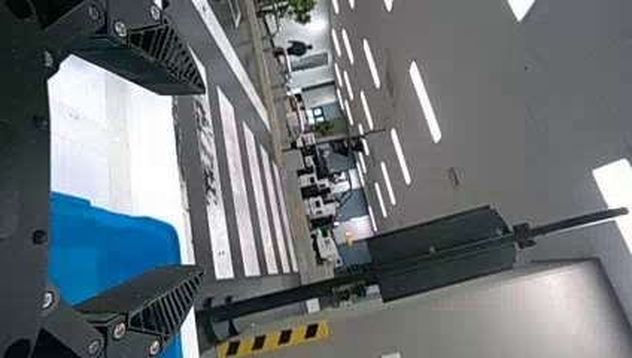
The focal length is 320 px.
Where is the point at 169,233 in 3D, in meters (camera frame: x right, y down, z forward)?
(-0.211, 0.078, 0.449)

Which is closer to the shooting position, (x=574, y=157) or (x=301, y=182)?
(x=574, y=157)

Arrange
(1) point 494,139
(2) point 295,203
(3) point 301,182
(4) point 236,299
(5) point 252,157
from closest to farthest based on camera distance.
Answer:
(4) point 236,299 < (1) point 494,139 < (5) point 252,157 < (2) point 295,203 < (3) point 301,182

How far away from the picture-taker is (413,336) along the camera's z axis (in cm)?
216.7

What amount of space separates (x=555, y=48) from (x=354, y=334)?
92.47 inches

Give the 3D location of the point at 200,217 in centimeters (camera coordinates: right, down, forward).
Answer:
(-95.2, 31.2, 255.4)

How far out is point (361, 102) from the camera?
793.4 centimetres

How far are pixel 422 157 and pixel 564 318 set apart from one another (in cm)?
369.5

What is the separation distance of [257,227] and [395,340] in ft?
7.81

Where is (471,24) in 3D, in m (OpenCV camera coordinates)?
(1.436, -1.458, 3.062)

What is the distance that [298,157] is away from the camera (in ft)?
24.58

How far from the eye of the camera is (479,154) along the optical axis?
3.54m

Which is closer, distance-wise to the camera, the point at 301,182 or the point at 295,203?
the point at 295,203

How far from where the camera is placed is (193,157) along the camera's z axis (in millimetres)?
2672

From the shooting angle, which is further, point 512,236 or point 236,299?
point 236,299

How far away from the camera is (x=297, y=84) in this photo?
328.84 inches

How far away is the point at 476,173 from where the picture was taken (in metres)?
3.73

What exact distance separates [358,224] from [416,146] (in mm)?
5234

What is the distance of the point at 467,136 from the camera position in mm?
3739

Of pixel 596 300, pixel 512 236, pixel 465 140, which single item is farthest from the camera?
pixel 465 140

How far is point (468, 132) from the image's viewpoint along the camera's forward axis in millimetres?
3682

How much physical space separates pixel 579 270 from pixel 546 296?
286 millimetres

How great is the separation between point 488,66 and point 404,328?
239.9 centimetres
